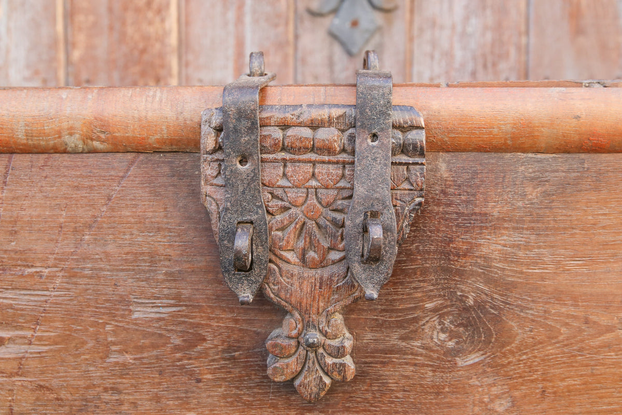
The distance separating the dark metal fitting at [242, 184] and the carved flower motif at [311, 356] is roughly 14.3 centimetres.
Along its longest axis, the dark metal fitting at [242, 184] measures 18.8 centimetres.
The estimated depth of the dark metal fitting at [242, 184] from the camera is 35.8 centimetres.
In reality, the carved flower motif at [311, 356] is 6.4 centimetres wide.
